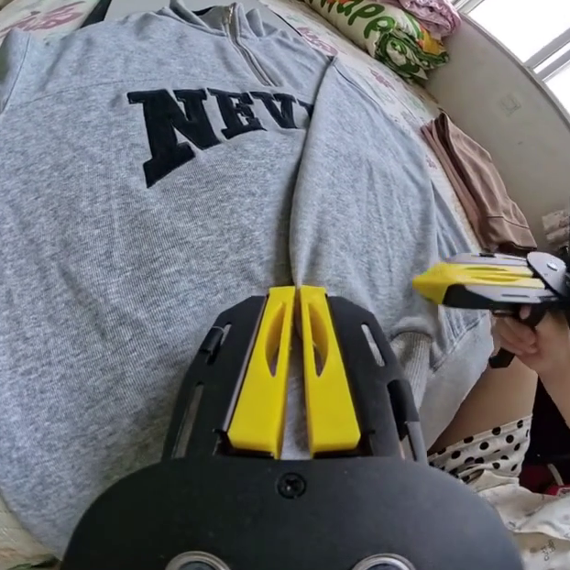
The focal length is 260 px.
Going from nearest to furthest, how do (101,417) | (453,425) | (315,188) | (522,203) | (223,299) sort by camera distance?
(101,417) < (223,299) < (315,188) < (453,425) < (522,203)

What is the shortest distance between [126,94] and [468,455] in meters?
0.996

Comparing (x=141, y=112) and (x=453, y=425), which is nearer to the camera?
(x=141, y=112)

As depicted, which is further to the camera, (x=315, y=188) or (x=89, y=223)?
(x=315, y=188)

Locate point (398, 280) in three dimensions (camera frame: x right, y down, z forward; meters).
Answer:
(0.179, -0.006, 0.383)

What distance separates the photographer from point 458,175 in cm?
81.4

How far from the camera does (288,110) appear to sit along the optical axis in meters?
0.421

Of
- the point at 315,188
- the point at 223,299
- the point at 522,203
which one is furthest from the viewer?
the point at 522,203

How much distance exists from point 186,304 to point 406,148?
0.698 m

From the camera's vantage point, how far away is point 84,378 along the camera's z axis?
0.179 meters

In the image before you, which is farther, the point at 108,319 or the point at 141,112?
the point at 141,112

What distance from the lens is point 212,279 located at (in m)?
0.259

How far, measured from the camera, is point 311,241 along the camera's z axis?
0.314 m

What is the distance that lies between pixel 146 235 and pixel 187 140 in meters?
0.155

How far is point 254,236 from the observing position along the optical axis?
0.296 m

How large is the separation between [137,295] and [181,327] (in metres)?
0.053

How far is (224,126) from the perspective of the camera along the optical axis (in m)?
0.340

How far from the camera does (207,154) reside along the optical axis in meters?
0.307

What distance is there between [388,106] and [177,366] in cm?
112.4

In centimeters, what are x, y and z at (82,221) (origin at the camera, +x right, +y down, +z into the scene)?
(-21.3, -6.6, 21.7)

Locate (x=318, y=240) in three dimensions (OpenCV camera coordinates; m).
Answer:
(0.042, -0.056, 0.322)

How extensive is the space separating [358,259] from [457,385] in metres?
0.313

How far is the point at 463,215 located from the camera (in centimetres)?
74.2
